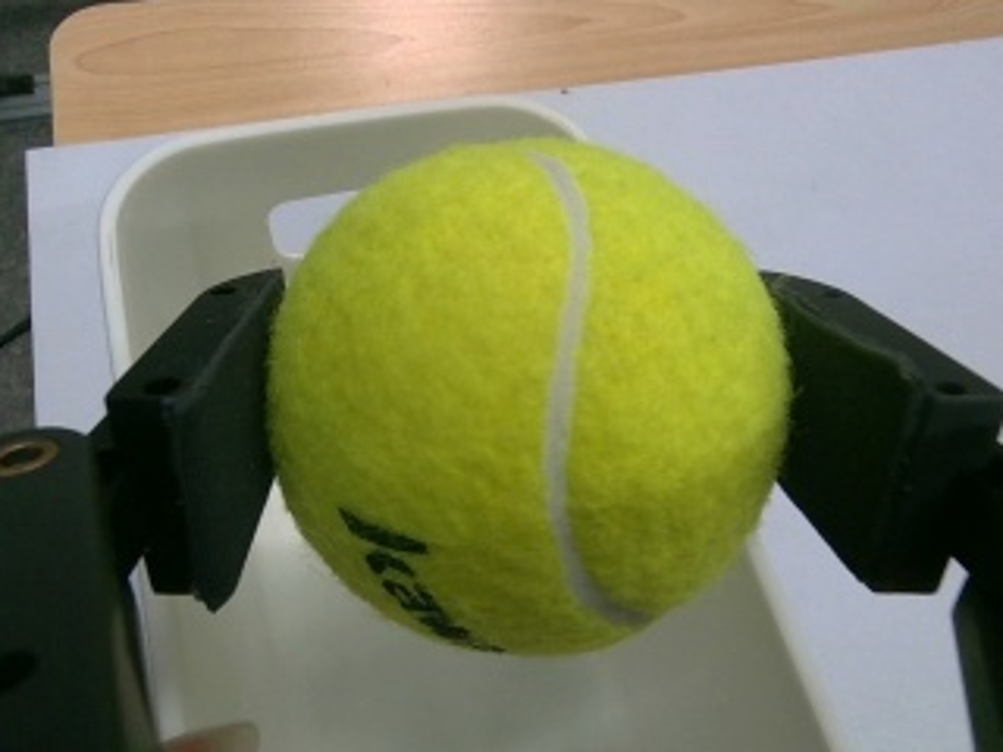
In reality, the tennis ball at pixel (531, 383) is 2 inches wide.
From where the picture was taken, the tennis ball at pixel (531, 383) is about 2 inches away.
